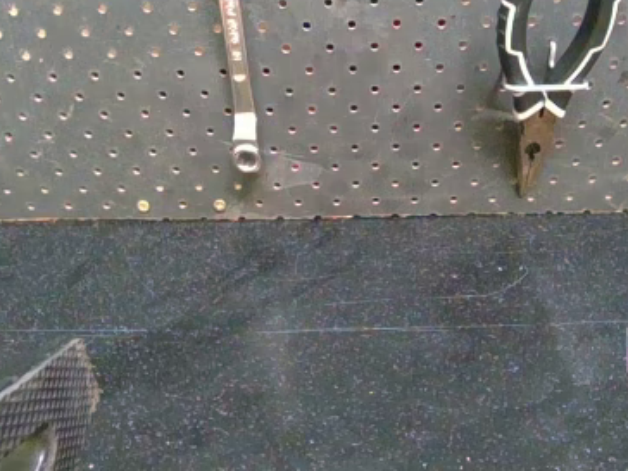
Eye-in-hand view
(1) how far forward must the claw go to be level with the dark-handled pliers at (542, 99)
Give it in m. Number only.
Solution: 0.225
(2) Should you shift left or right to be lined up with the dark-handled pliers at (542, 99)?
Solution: right
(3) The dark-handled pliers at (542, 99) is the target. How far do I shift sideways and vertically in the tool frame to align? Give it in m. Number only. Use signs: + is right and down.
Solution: [0.092, 0.032]
